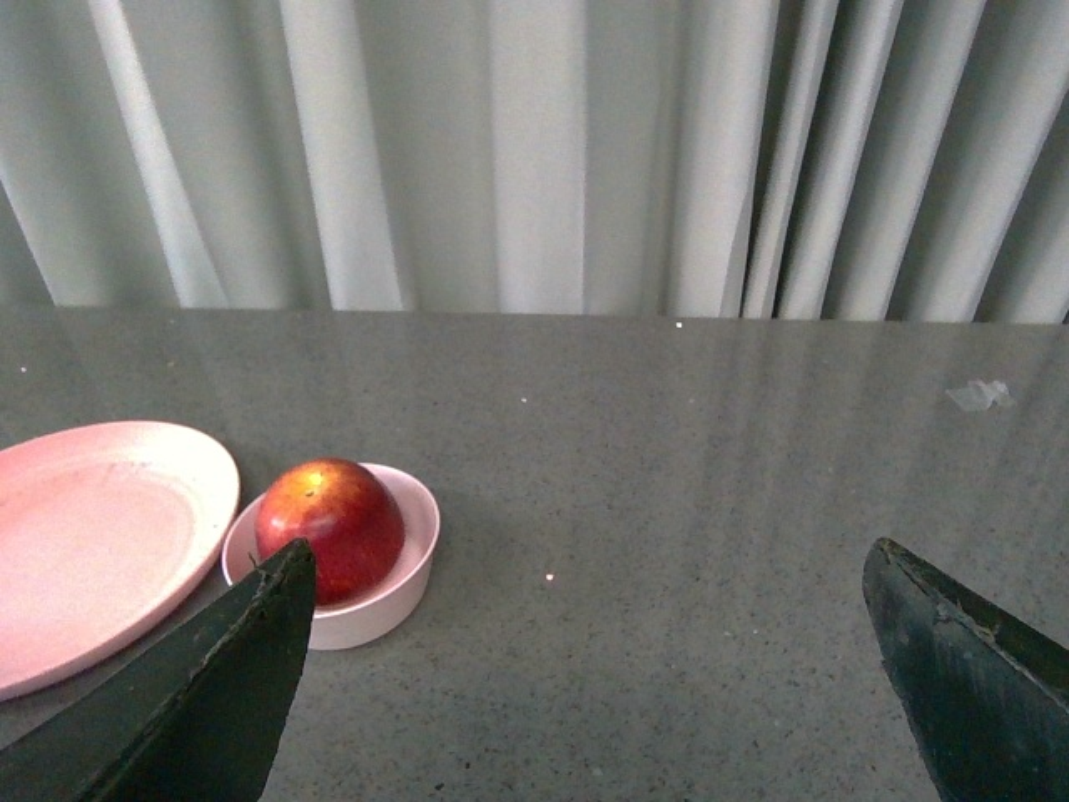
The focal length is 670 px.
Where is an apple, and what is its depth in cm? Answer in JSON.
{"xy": [328, 502], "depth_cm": 34.3}
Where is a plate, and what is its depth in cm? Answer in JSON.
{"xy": [117, 510], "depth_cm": 45.8}
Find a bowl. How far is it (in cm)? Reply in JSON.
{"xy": [346, 625], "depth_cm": 34.4}
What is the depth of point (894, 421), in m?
0.554
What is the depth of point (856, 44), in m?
0.545
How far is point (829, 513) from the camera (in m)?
0.459
